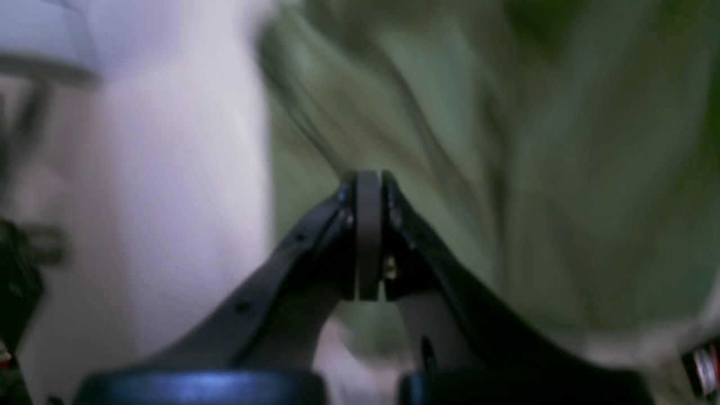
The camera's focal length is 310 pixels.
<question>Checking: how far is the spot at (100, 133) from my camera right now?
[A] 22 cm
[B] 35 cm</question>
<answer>[B]</answer>
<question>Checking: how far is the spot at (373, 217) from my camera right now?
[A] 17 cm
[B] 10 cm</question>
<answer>[B]</answer>
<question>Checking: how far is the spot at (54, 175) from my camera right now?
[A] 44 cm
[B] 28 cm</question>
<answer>[A]</answer>
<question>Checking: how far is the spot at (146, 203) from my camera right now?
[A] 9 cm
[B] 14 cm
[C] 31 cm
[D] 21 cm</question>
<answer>[C]</answer>
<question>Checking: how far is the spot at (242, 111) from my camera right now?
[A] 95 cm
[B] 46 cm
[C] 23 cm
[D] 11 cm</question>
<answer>[C]</answer>
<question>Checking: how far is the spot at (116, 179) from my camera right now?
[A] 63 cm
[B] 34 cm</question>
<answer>[B]</answer>
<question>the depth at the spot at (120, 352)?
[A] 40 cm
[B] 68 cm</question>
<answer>[A]</answer>
